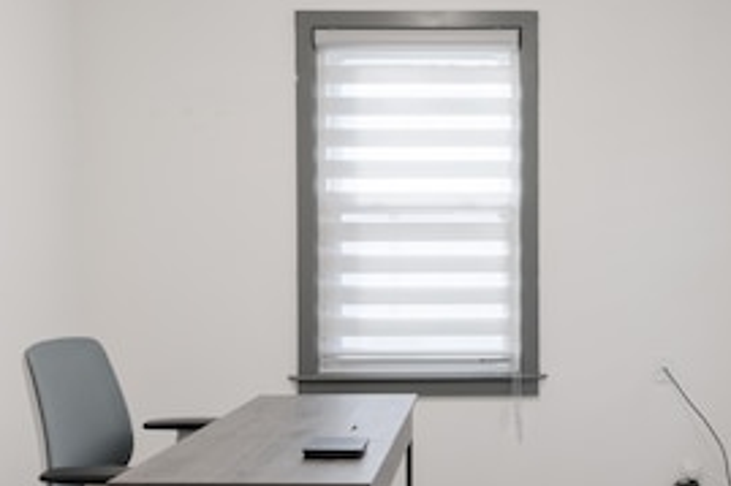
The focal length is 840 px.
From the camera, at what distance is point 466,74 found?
12.1ft

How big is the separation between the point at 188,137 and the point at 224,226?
420 millimetres

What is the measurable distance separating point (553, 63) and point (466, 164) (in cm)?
58

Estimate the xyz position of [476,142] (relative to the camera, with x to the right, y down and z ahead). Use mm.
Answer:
(503, -441, 3678)

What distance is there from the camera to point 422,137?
3709 millimetres

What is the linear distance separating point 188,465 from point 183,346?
1.81 meters

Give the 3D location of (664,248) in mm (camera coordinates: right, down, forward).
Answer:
(1317, 23, 3539)

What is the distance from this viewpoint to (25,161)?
3577 mm

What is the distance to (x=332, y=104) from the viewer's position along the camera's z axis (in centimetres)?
379

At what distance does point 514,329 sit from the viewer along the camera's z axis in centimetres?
364

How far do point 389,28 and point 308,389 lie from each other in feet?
5.30

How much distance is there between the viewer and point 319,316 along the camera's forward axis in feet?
12.4

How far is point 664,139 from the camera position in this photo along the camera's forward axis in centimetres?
355

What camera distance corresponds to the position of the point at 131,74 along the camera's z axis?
12.8ft

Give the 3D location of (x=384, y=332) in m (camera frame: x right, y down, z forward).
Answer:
(0.10, 0.40, 3.74)

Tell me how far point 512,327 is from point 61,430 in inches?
74.3

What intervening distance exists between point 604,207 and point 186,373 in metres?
1.97

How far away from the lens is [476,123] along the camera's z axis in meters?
3.68
